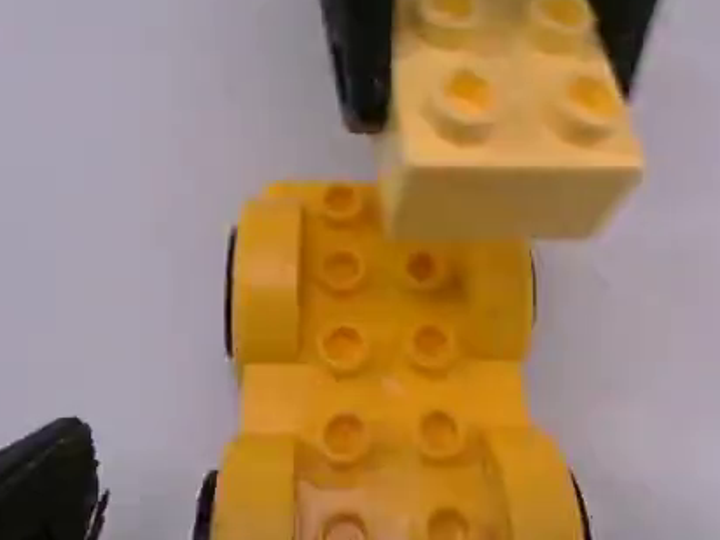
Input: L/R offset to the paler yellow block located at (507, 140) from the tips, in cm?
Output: Approximately 1.0 cm right.
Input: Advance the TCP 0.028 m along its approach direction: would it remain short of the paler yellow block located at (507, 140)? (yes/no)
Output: no
